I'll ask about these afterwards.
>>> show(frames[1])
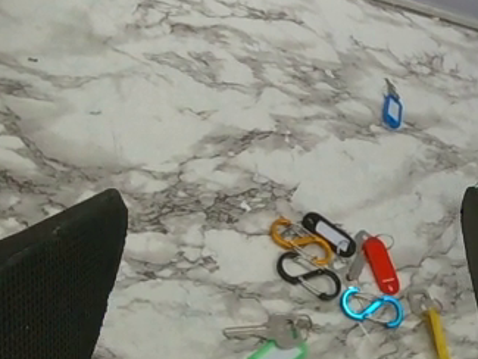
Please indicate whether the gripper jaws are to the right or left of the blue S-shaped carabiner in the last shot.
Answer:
left
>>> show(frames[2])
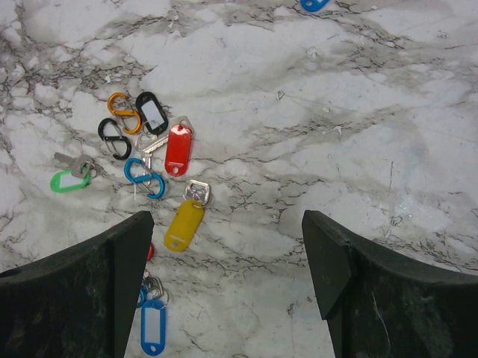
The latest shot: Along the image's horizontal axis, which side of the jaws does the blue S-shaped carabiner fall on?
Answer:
left
